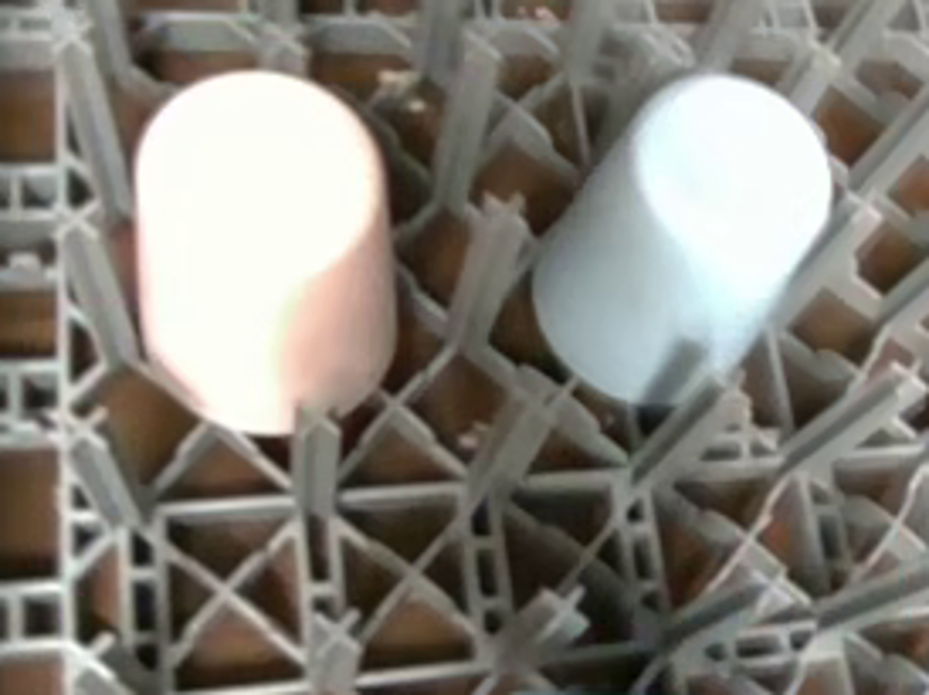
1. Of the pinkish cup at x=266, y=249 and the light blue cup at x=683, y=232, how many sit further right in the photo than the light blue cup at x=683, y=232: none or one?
None
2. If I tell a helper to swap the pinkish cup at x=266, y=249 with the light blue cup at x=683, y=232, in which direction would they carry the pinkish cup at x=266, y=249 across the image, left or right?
Right
